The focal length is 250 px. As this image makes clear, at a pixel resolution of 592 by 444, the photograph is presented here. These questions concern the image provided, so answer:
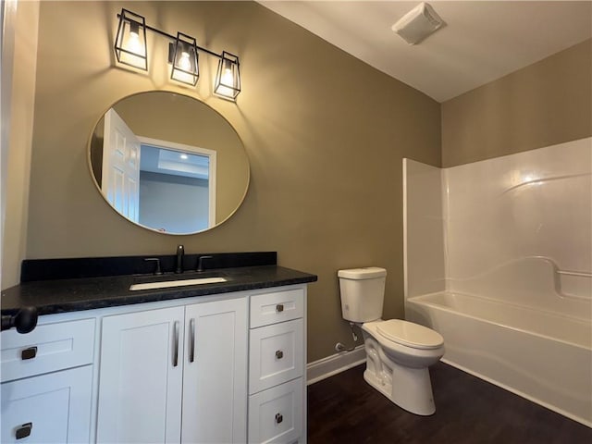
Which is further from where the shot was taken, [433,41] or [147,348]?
[433,41]

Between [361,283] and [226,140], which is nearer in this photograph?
[226,140]

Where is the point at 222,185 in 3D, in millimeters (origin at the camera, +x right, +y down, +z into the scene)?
(-467, -232, 1583)

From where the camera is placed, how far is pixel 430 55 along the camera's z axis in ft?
7.28

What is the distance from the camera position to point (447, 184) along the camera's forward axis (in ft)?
9.48

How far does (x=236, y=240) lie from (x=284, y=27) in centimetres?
163

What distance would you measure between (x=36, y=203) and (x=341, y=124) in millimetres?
2013

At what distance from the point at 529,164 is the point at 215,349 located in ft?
9.77

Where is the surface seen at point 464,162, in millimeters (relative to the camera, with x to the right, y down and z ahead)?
(1869, -660, 2758)

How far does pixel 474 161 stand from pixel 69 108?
335cm

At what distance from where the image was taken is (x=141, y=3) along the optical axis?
1372 millimetres

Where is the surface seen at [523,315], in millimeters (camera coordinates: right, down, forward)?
(2001, 827, 2195)

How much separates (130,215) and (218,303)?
28.3 inches

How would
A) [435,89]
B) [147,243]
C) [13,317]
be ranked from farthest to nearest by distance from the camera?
[435,89], [147,243], [13,317]

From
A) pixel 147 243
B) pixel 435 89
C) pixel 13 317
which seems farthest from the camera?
pixel 435 89

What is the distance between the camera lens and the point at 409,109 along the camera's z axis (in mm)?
2646

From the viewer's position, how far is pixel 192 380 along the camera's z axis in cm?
98

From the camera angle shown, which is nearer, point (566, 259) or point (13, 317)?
point (13, 317)

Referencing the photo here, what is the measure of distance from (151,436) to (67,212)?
1038 millimetres

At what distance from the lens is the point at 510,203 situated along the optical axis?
2.39 metres

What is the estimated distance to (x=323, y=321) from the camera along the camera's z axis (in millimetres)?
1957

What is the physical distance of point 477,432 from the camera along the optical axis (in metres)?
1.42

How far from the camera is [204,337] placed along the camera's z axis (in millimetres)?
1010
